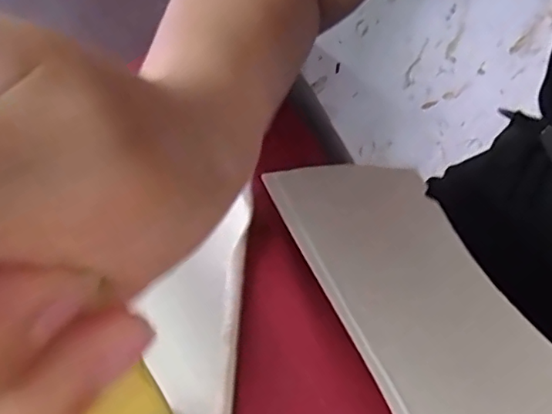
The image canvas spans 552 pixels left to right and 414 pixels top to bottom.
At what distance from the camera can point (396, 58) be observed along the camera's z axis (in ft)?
2.037

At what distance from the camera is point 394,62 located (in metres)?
0.623

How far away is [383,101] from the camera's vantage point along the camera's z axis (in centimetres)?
66.0

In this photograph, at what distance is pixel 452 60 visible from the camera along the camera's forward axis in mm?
650

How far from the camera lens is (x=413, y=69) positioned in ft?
2.106

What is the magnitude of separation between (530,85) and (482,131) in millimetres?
77

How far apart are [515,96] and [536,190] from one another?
0.401m

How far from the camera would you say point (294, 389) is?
0.195 metres

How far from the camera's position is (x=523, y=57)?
2.219 ft

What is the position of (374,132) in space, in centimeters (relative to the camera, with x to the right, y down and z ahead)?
(11.9, -9.3, 69.3)

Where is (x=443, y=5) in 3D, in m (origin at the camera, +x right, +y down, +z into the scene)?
(0.176, -0.214, 0.592)

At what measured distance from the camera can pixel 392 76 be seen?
639mm

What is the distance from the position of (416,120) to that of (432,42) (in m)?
0.106

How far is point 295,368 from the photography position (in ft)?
0.649

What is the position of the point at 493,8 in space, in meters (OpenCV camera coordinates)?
(0.235, -0.218, 0.617)
